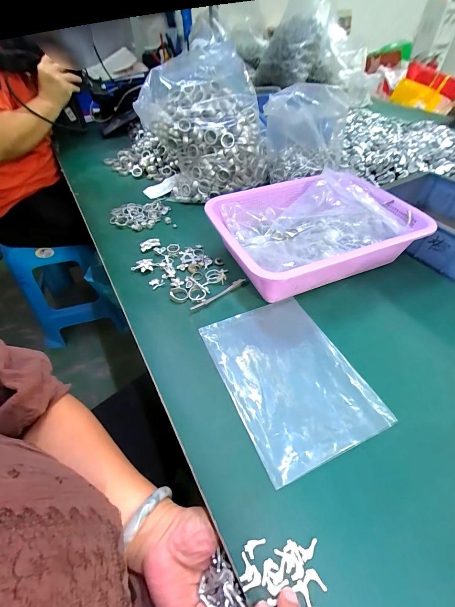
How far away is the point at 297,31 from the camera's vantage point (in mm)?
1095

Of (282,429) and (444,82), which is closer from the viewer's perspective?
(282,429)

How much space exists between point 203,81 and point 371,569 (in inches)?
27.41

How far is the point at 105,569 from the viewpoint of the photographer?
17.2cm

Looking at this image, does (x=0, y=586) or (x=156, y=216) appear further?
(x=156, y=216)

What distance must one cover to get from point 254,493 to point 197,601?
3.65 inches

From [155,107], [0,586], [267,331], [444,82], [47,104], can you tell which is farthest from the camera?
[444,82]

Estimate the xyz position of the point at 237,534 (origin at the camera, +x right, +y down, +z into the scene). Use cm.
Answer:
(0.8, 19.1, 23.4)

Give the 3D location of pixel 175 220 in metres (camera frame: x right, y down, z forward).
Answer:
(-0.106, -0.171, 0.582)

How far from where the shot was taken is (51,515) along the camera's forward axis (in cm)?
16.4

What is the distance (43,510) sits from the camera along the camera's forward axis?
16.2cm

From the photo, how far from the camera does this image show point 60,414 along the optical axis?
0.937ft

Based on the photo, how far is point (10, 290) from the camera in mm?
1545

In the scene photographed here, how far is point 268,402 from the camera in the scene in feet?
1.028

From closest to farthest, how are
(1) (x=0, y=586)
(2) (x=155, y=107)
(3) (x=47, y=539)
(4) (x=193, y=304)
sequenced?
1. (1) (x=0, y=586)
2. (3) (x=47, y=539)
3. (4) (x=193, y=304)
4. (2) (x=155, y=107)

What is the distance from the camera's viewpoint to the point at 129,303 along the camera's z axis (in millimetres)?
426

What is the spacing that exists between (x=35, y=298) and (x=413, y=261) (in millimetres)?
1169

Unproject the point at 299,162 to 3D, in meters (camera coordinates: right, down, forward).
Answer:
(0.146, -0.285, 0.574)

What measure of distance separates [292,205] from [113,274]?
334mm

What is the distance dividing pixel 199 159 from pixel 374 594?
0.630 meters

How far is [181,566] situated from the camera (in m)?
0.241

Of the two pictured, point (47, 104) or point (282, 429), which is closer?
point (282, 429)

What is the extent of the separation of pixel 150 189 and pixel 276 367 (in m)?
0.515
